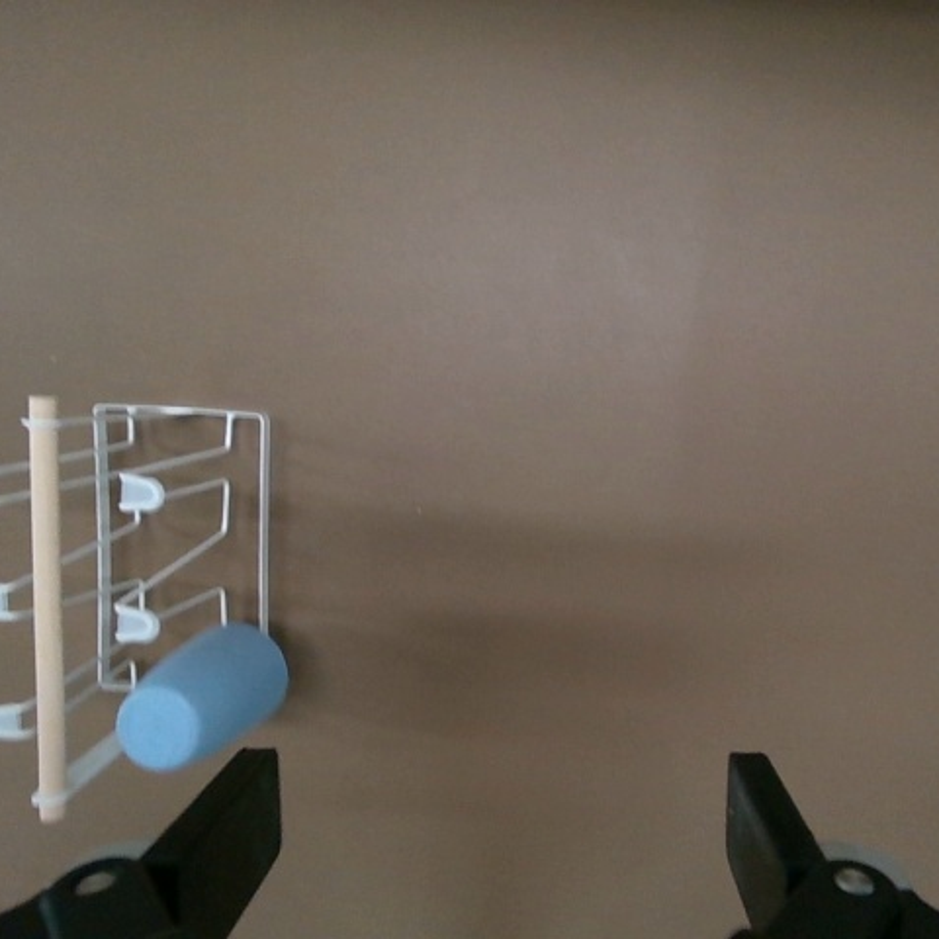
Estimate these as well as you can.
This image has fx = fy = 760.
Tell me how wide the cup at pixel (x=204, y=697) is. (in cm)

7.0 cm.

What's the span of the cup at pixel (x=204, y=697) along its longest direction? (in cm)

12.8 cm.

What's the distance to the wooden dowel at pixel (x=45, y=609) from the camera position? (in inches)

17.1 in.

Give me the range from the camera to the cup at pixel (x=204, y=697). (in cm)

47.8 cm.

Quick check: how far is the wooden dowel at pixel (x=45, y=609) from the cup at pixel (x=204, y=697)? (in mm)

105 mm.

